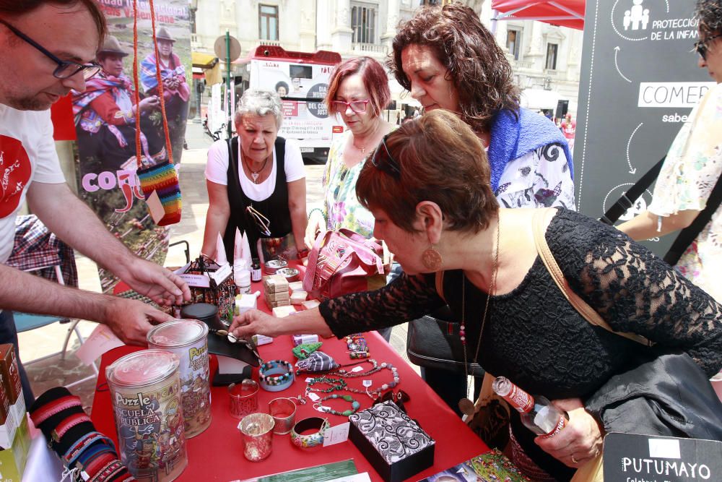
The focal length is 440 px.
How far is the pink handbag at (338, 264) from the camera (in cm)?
186.9
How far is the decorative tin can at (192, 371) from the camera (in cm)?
115.1
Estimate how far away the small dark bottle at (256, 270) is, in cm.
243.2
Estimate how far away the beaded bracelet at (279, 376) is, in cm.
146.7
